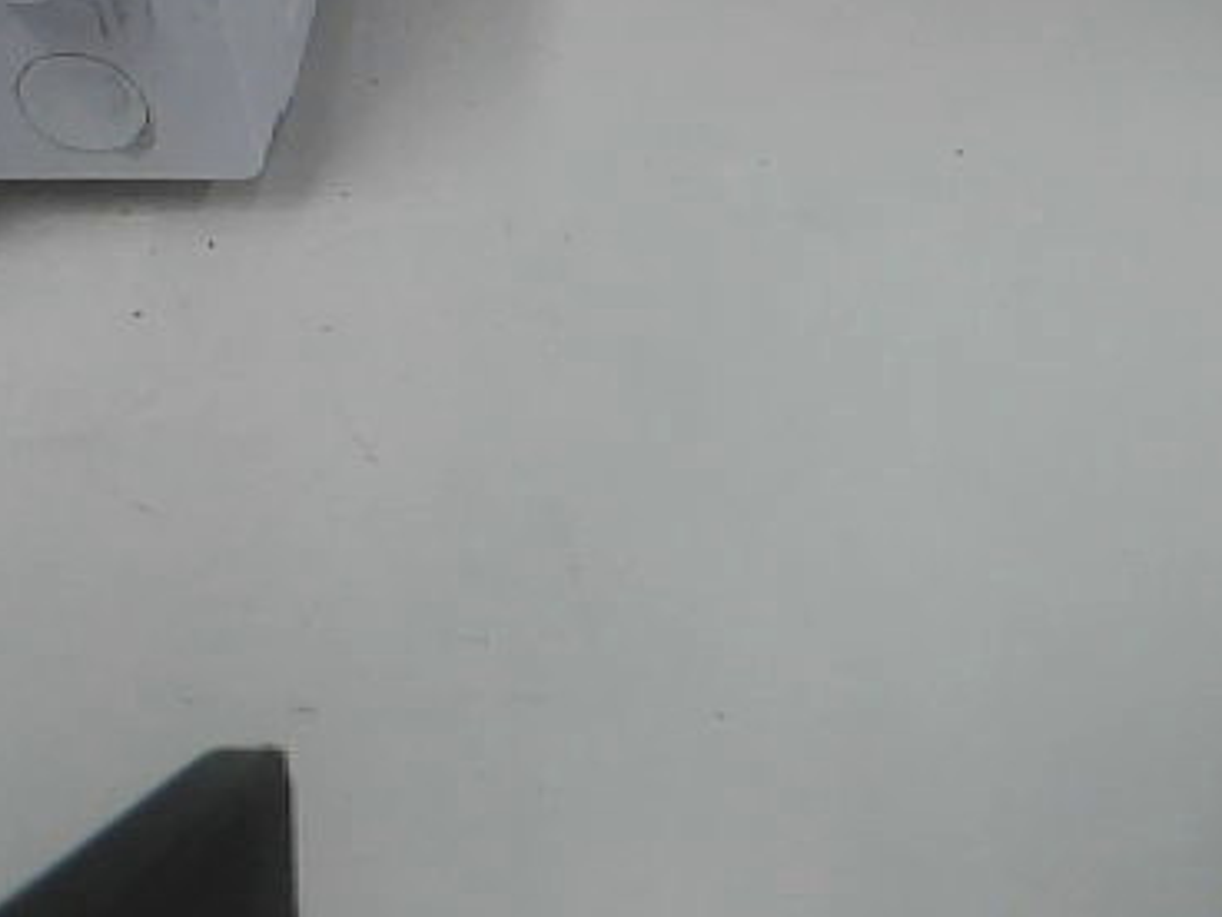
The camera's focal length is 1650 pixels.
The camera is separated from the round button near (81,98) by 49 centimeters.
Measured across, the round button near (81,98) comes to 4 centimeters.
